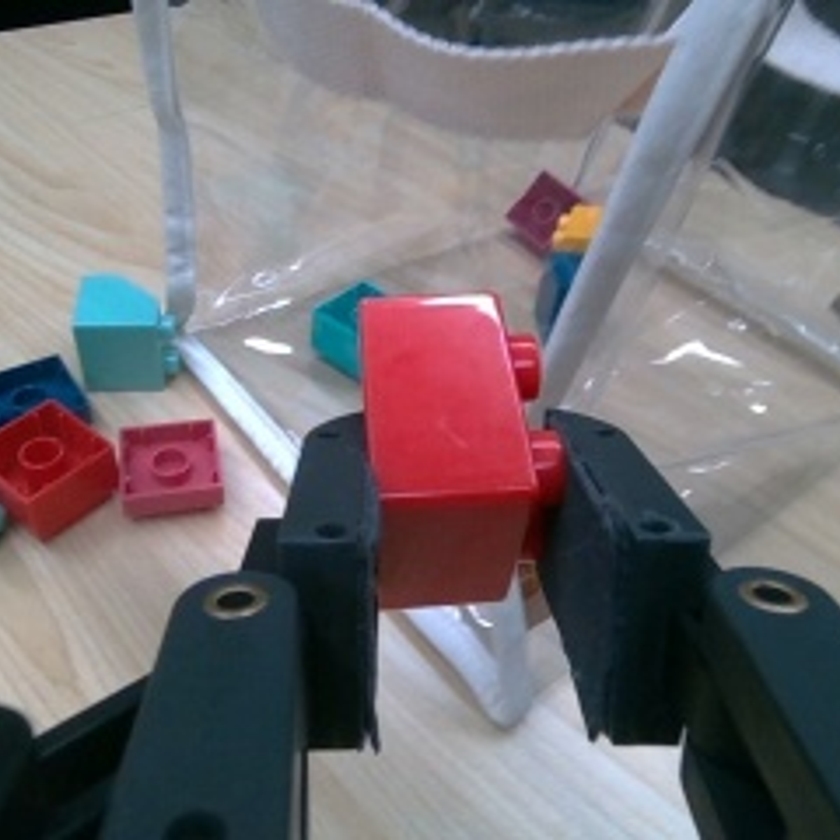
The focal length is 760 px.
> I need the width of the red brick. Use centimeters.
2.1
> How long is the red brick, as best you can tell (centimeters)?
4.4
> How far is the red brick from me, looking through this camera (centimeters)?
9.5
